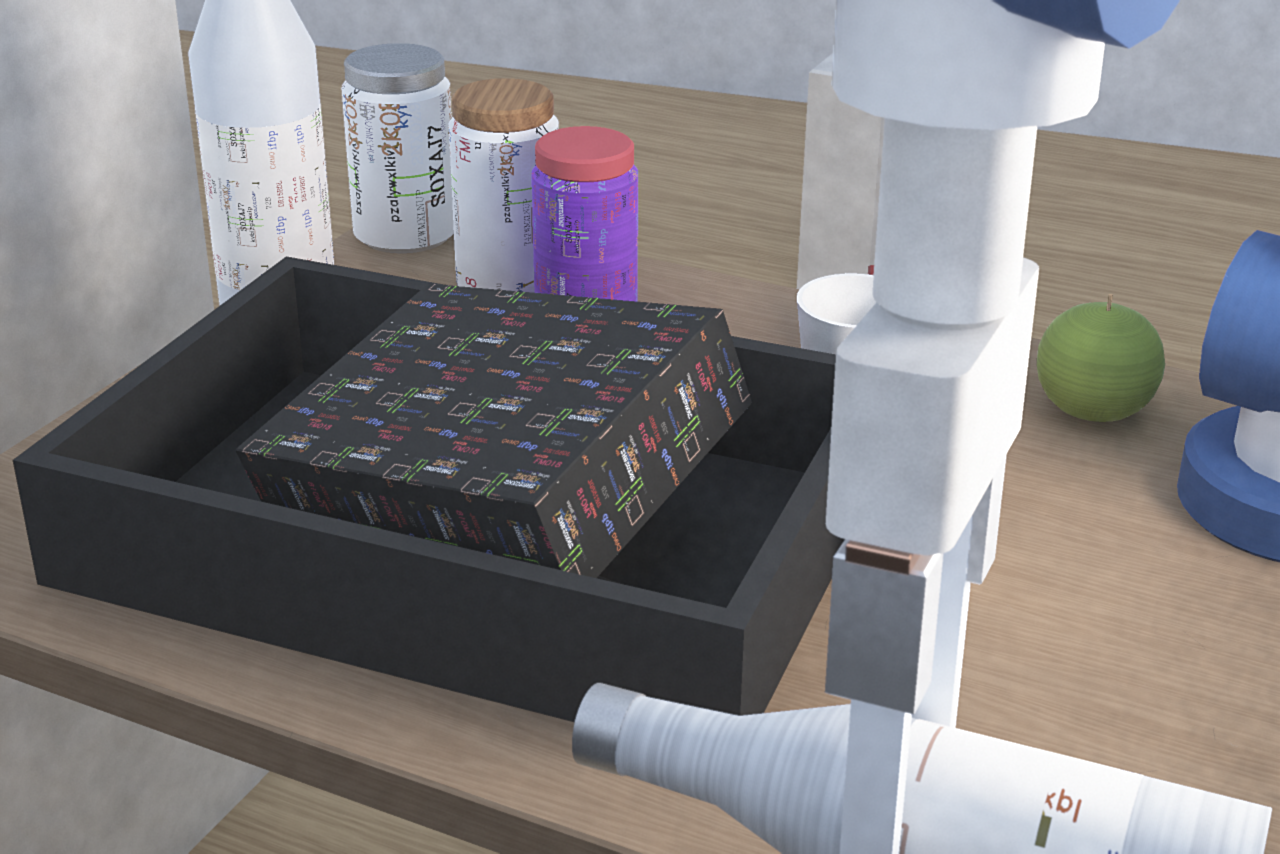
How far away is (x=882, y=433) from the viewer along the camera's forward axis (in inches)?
19.13

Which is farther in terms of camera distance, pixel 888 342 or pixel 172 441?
pixel 172 441

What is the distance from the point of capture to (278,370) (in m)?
1.077

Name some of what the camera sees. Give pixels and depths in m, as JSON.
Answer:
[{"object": "box", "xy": [508, 422], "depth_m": 0.854}, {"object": "jar", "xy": [585, 214], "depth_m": 1.095}]

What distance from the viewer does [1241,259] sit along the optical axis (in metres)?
0.920

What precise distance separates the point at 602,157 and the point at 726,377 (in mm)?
245

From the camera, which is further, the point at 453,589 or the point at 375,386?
the point at 375,386

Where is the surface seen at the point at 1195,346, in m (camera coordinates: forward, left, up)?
(2.553, -0.803, 0.116)

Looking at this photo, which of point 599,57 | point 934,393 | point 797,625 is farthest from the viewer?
point 599,57

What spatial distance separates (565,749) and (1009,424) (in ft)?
1.077

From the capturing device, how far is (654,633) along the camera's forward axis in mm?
776

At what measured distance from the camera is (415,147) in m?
1.226

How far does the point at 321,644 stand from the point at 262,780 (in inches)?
36.94

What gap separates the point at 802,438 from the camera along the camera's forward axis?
0.996 m

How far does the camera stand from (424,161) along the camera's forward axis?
123.4cm

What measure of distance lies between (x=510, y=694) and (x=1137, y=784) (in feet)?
1.122

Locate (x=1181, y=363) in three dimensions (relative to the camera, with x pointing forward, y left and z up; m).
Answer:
(2.507, -0.768, 0.090)

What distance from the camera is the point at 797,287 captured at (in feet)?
8.769
